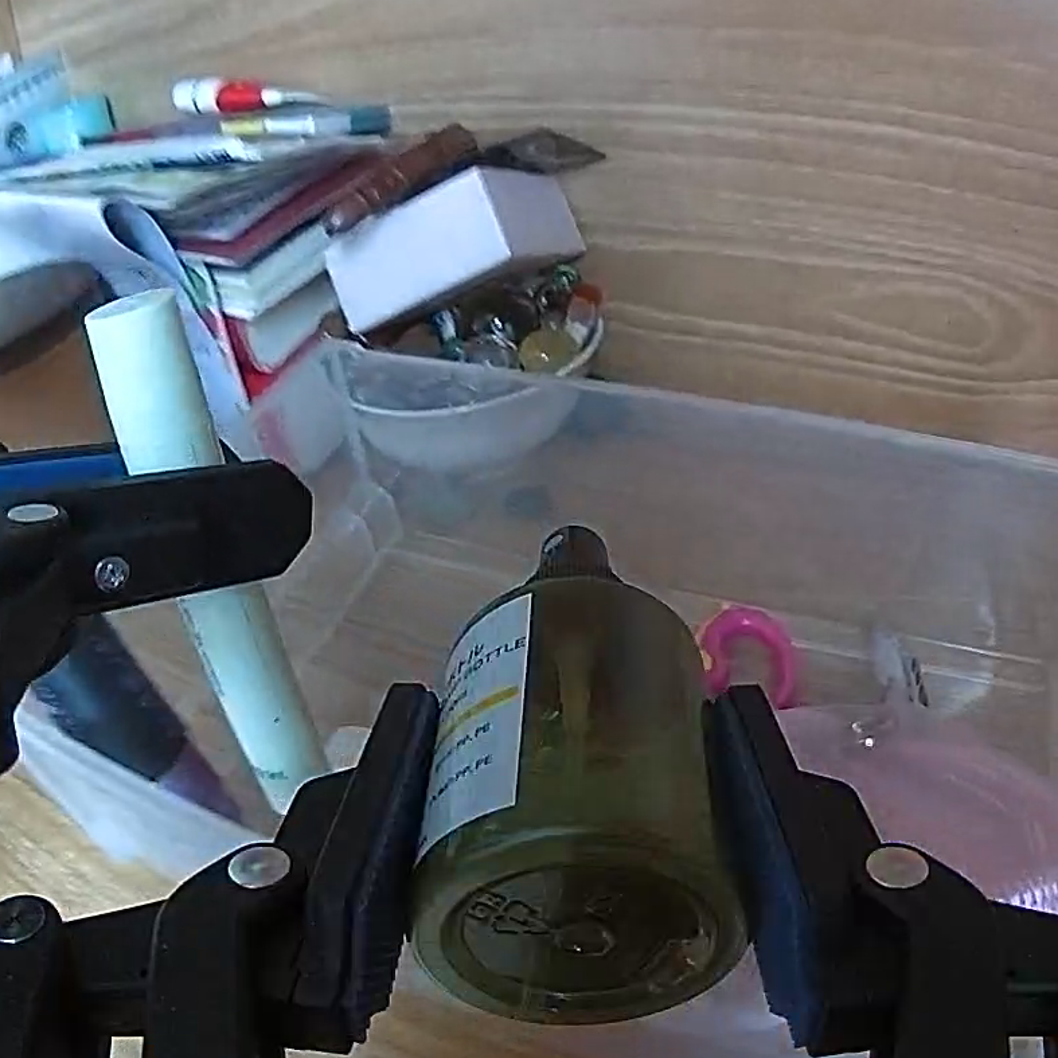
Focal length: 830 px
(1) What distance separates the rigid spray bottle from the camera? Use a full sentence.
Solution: Along the camera's viewing axis, the rigid spray bottle is 8.6cm out.
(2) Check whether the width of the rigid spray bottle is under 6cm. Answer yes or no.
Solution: yes
